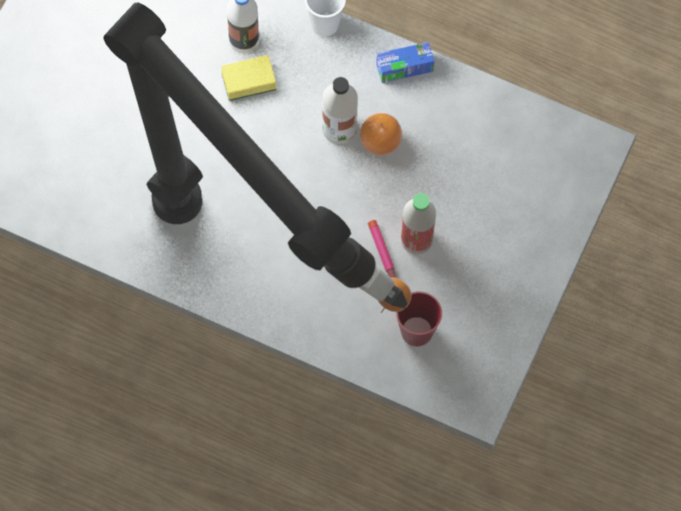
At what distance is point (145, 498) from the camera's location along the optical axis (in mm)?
5119

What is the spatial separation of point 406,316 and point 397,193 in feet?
0.84

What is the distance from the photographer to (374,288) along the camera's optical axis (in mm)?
4012

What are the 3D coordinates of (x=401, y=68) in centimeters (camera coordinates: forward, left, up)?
(456.5, -11.5, 35.3)

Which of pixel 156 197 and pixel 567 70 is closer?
pixel 156 197

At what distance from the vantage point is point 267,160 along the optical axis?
154.20 inches

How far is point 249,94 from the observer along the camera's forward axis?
180.27 inches

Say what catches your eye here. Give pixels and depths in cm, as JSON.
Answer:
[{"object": "marker", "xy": [381, 248], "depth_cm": 445.5}]

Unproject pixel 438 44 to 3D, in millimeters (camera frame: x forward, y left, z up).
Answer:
(5538, -225, 482)

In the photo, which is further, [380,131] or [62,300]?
[62,300]

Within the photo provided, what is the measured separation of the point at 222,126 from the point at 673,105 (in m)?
1.84

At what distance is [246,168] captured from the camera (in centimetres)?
390.9

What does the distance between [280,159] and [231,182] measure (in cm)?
10.3

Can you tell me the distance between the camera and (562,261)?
4.47 m

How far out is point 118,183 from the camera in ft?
14.82

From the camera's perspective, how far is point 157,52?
3920 mm

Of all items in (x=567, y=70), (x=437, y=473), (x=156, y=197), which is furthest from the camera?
(x=567, y=70)

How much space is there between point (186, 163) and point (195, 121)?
0.47 metres
